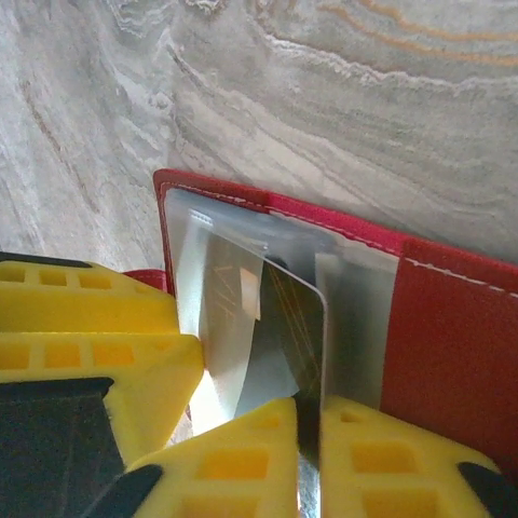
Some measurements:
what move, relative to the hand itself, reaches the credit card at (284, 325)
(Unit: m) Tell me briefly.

Should be 0.006 m left, 0.017 m up and 0.011 m forward.

